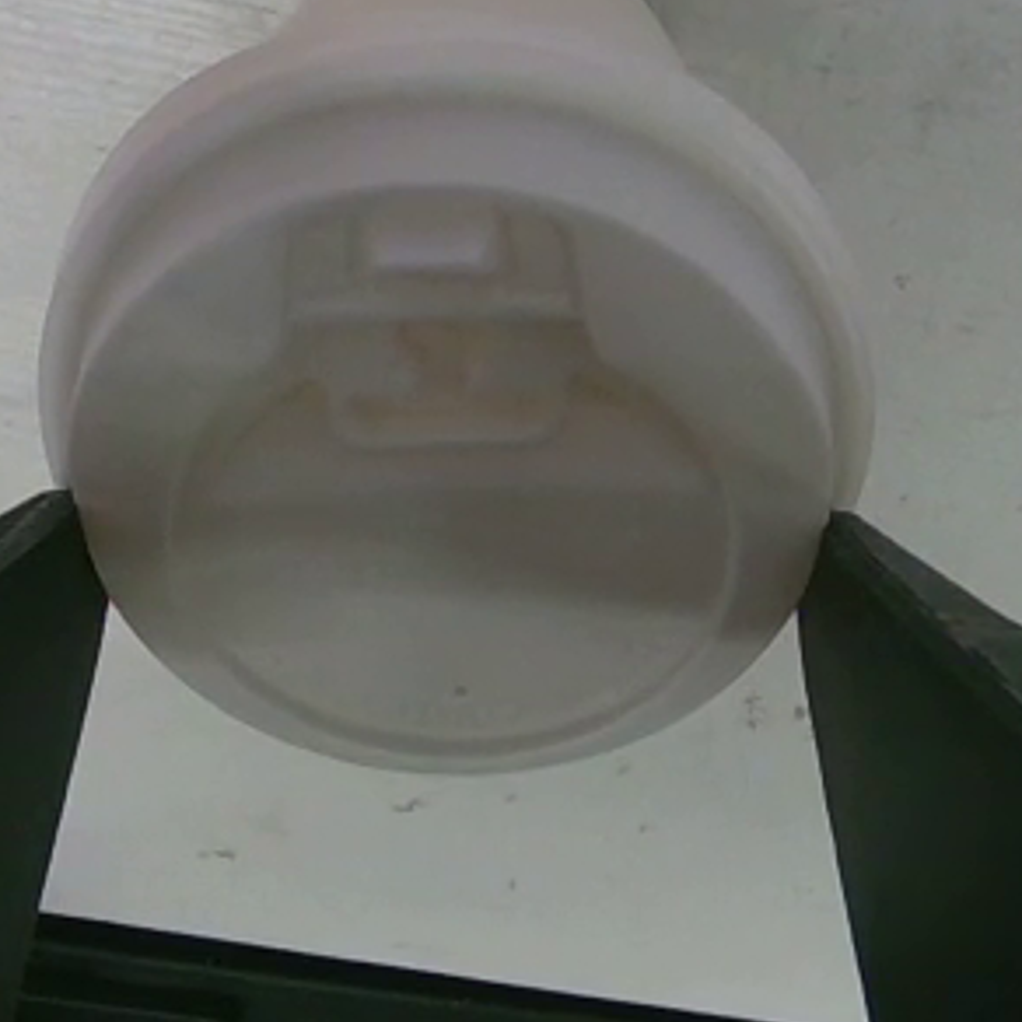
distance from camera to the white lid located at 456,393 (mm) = 131
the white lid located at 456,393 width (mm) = 81
